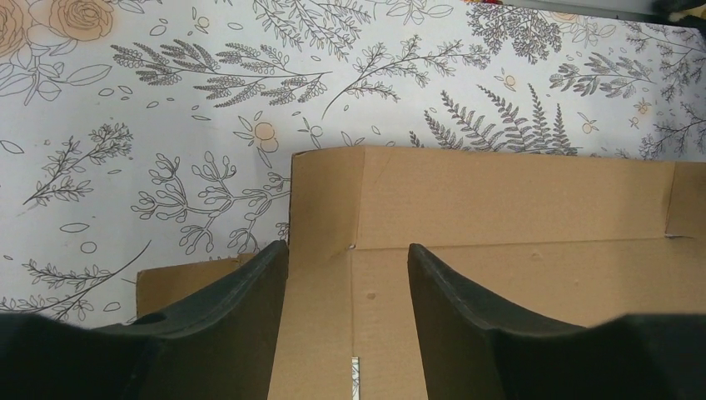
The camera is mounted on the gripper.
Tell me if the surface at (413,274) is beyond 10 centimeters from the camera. Yes.
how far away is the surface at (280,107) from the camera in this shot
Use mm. 202 millimeters.
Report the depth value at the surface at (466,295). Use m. 0.090 meters.
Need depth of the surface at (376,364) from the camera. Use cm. 20.3 centimeters.
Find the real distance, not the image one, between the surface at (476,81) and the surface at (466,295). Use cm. 19.3 centimeters.
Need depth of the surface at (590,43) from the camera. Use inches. 10.9 inches.
